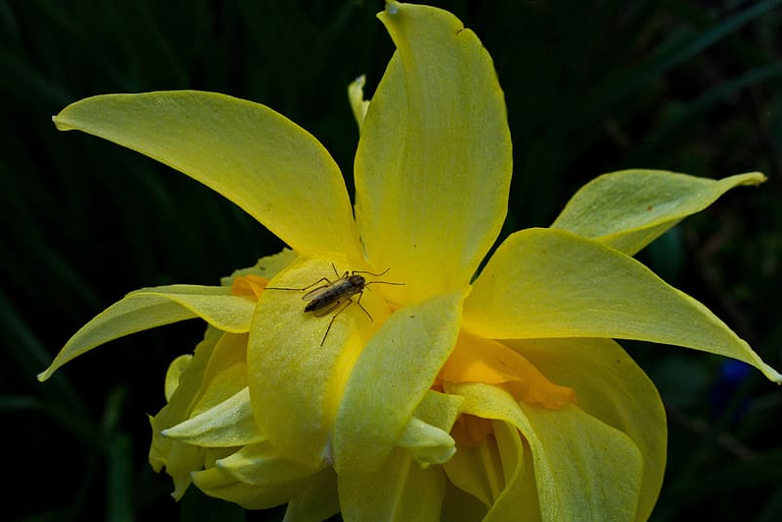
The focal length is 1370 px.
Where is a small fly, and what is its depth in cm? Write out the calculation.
Pixel: (337, 294)
Edge pixels: (267, 288), (402, 282)
Size in the image = √((402 − 267)² + (288 − 282)²) = 135 px
Real size ≈ 1.6 cm
Distance from the camera = focal length × real size ÷ size in the image = 1370 × 1.6 ÷ 135 = 16.2 cm
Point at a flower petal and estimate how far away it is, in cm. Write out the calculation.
Pixel: (233, 158)
Edge pixels: (77, 102), (351, 214)
Size in the image = √((351 − 77)² + (214 − 102)²) = 296 px
Real size ≈ 3.6 cm
Distance from the camera = focal length × real size ÷ size in the image = 1370 × 3.6 ÷ 296 = 16.7 cm
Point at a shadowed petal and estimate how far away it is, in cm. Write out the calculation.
Pixel: (610, 399)
Edge pixels: (561, 338), (663, 476)
Size in the image = √((663 − 561)² + (476 − 338)²) = 172 px
Real size ≈ 2.1 cm
Distance from the camera = focal length × real size ÷ size in the image = 1370 × 2.1 ÷ 172 = 16.7 cm
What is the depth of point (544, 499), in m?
0.15
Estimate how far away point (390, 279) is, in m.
0.17
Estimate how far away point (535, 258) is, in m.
0.16
